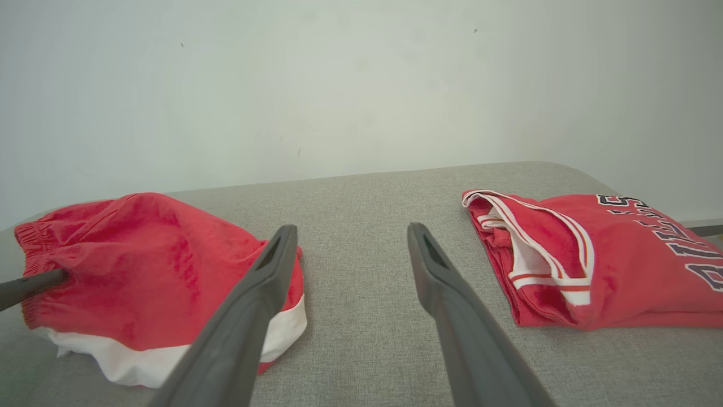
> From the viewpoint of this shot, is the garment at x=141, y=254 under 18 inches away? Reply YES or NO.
YES
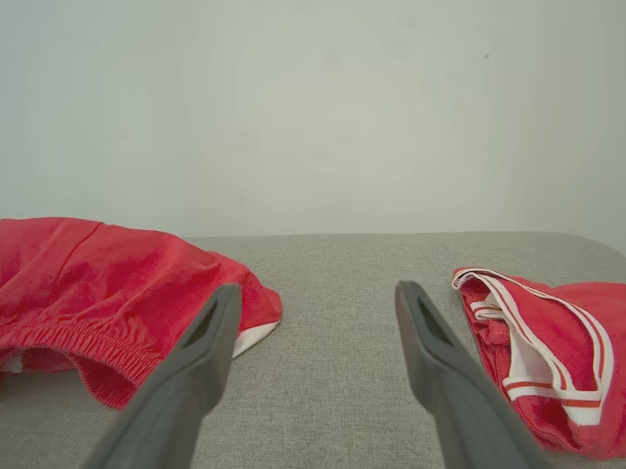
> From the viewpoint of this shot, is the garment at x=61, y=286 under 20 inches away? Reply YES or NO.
YES
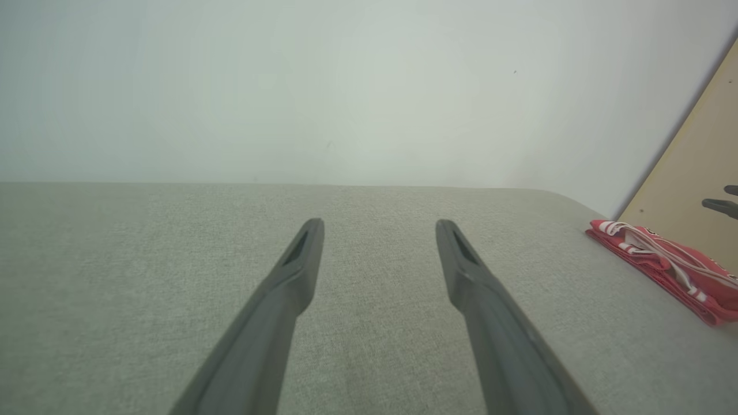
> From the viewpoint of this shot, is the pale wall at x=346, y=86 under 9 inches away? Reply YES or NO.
NO
